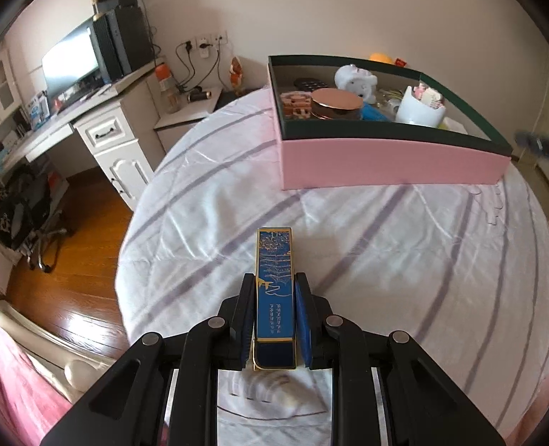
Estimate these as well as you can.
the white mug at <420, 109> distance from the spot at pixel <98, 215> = 1667 mm
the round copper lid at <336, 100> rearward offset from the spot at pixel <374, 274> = 27 mm
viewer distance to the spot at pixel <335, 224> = 146 mm
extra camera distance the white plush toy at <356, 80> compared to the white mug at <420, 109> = 47 mm
